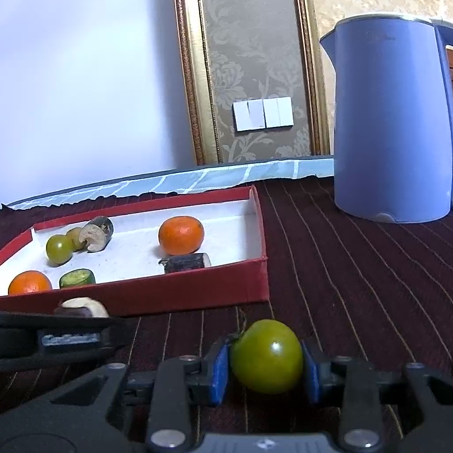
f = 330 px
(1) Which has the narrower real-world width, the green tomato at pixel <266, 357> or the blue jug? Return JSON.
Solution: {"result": "green tomato"}
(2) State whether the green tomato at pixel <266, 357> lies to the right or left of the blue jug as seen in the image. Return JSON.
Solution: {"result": "left"}
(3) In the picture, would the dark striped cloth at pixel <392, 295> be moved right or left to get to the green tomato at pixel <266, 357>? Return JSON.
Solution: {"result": "left"}
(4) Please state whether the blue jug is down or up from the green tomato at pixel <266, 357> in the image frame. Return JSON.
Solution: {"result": "up"}
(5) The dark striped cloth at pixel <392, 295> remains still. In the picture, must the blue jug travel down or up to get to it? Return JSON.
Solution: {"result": "down"}
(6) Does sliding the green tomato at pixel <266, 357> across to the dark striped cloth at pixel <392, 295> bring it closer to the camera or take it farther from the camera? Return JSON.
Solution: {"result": "farther"}
